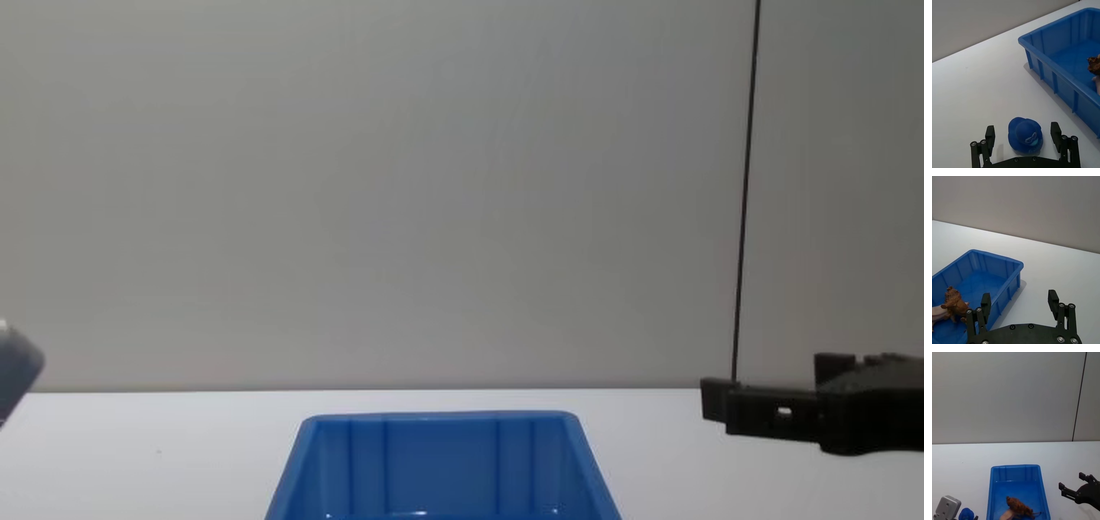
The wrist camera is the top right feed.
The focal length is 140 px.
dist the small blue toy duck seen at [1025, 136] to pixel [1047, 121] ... 0.06 meters
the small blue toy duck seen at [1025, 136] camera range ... 0.15 meters
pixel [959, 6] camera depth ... 0.40 meters
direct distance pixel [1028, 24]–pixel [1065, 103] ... 0.36 meters
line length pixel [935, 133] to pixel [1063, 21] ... 0.31 meters
